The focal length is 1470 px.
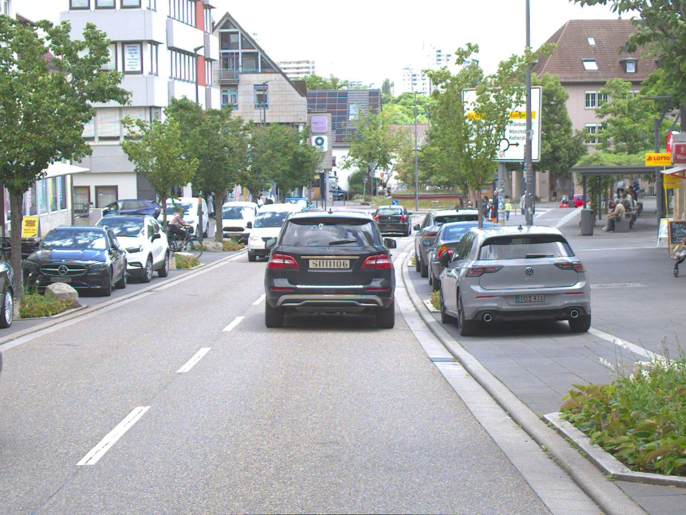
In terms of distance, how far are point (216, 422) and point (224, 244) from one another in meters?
42.4

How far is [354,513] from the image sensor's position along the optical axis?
7785 mm

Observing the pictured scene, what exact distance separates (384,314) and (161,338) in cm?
345

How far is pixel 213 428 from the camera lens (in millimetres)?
10944

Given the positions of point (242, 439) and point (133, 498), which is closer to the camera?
point (133, 498)

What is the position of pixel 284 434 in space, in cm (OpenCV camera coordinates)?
(-43, 129, 1076)

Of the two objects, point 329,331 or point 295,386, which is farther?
point 329,331

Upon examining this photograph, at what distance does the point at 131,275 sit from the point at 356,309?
40.6 ft

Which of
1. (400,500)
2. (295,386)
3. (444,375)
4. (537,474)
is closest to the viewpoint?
(400,500)

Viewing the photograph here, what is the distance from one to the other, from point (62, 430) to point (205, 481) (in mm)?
2557

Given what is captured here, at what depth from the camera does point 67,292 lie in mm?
25786

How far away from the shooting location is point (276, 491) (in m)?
8.46

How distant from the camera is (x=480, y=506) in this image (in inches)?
318

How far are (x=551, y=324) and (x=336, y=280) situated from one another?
10.6 ft

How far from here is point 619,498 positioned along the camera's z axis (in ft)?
26.8

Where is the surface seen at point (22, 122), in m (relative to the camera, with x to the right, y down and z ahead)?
(-5.64, -2.35, 25.87)

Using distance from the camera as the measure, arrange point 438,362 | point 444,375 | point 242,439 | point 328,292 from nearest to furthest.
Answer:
point 242,439 → point 444,375 → point 438,362 → point 328,292

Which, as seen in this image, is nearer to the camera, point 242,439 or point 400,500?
point 400,500

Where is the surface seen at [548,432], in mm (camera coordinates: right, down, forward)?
(1499, 1269, 10739)

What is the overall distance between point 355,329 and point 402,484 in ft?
41.9

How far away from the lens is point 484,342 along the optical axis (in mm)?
18704

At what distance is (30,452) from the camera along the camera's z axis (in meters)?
9.87

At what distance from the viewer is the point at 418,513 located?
7886mm
